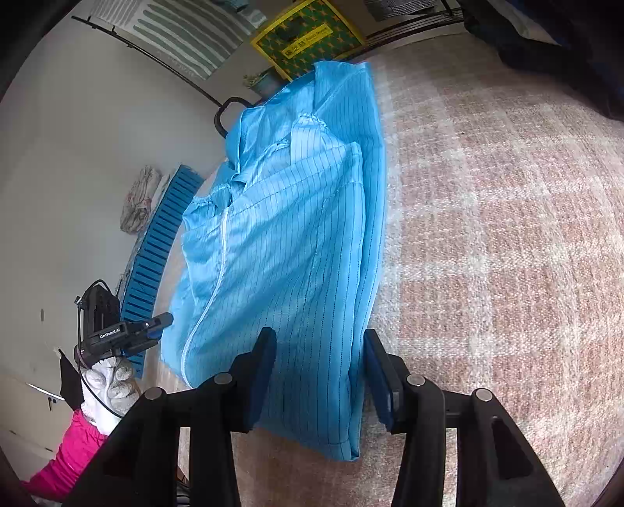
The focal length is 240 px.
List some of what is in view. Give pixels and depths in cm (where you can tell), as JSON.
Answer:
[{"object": "yellow-edged green box", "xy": [307, 37]}, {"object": "pink sleeve", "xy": [66, 456]}, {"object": "striped cloth", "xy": [175, 35]}, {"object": "white glove", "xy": [111, 380]}, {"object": "blue slatted panel", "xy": [155, 257], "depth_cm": 157.2}]

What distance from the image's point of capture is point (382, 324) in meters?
0.113

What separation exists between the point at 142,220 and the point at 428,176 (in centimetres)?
252.9

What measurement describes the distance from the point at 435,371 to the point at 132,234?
9.683ft

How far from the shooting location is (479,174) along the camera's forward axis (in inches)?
4.07

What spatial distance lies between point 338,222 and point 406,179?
5.2 cm

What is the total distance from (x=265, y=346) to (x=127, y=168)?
273.3cm

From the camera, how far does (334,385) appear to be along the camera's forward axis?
0.100 m

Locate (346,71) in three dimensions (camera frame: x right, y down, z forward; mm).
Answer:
(42, -259, 231)

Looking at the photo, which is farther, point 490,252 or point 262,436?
point 262,436

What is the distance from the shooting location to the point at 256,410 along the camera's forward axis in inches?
2.82

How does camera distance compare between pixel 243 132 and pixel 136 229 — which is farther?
pixel 136 229

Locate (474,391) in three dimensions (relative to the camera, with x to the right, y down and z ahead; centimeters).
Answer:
(5.5, 4.1, 6.1)

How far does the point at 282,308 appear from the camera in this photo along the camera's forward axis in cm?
14.4

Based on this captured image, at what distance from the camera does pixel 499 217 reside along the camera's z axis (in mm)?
90

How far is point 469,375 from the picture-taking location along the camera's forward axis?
3.00 inches

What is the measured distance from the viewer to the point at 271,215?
183mm

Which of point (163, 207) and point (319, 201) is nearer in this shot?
point (319, 201)
